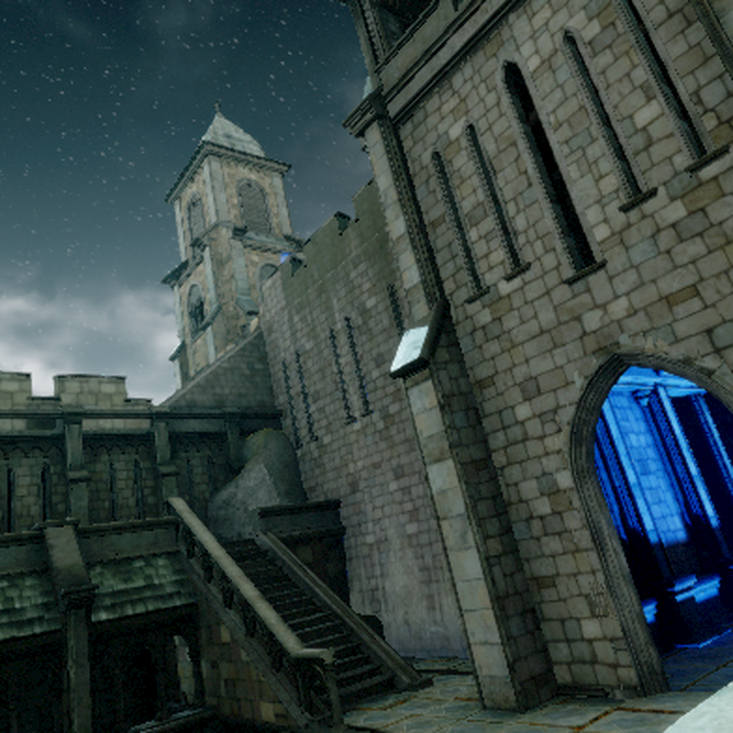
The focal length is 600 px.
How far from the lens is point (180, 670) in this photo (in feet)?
50.1

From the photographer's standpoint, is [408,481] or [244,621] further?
[408,481]

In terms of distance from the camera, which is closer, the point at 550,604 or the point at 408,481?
the point at 550,604

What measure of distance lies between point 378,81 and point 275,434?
12468 mm

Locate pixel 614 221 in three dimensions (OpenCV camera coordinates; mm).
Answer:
(3976, -2365, 10178)

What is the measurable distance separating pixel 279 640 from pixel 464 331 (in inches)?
284

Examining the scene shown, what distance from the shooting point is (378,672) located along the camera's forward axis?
43.8 feet

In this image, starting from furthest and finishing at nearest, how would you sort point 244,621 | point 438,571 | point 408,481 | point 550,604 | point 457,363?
point 408,481
point 438,571
point 244,621
point 457,363
point 550,604

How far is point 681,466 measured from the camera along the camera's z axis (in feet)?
52.2

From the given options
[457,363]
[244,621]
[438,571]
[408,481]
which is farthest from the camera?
[408,481]

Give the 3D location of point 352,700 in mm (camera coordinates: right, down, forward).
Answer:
(-337, 6807, 12330)

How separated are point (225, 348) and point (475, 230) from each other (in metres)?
18.9

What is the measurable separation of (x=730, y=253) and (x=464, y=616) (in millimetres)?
7084

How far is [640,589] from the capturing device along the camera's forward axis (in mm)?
12958

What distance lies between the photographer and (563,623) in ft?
34.6

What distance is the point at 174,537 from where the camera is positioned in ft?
52.9

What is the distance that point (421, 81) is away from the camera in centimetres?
1338

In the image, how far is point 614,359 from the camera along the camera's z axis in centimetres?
1017

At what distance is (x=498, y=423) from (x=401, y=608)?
8119 mm

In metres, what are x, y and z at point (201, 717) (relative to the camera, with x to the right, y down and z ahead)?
(-3.83, 8.02, 13.48)

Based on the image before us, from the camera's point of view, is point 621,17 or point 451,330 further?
point 451,330

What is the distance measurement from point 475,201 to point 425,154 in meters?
1.98

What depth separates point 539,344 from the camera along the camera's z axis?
11.1 meters
